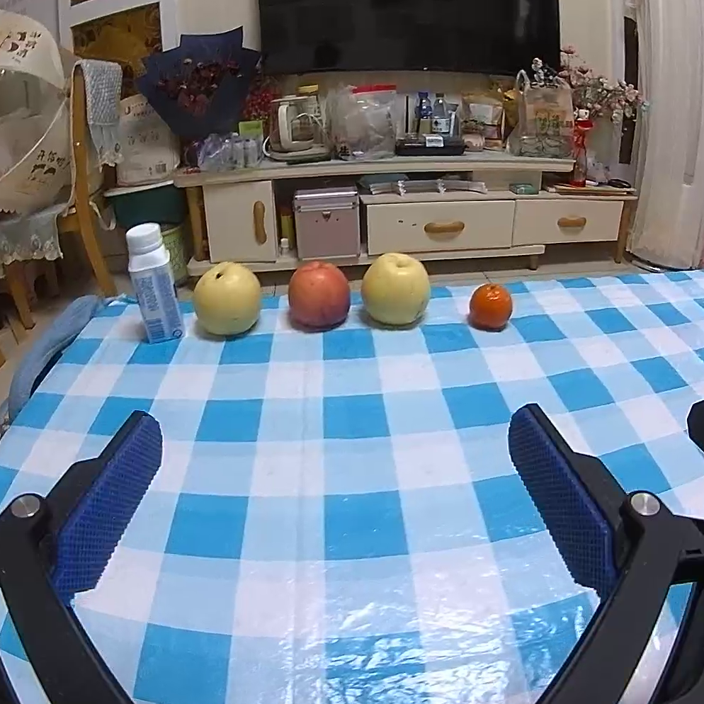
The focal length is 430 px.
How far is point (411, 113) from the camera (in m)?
1.579
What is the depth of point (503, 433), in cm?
33.4
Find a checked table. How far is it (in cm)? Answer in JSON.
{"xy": [341, 467], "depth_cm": 31.8}
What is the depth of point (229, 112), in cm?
140.6
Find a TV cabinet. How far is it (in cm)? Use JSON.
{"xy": [398, 205], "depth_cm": 144.4}
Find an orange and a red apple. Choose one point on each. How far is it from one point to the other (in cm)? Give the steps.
Orange: pixel (490, 307), depth ≈ 46.4 cm
Red apple: pixel (318, 297), depth ≈ 47.5 cm
Offset in the image plane ≈ 19.2 cm
Depth offset = 47.5 - 46.4 = 1.1 cm
Total distance = √(offset in the image plane² + depth offset²) = √(19.2² + 1.1²) = 19.2 cm
